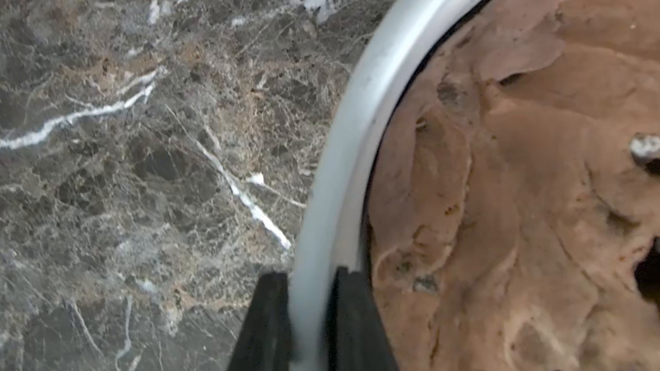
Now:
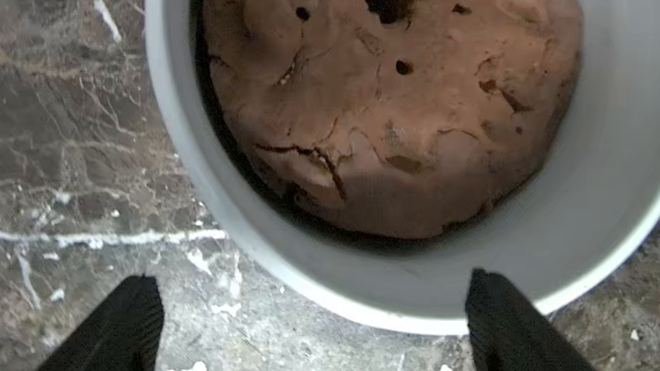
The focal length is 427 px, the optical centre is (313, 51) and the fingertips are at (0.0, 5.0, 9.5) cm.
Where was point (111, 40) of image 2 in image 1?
[281, 248]
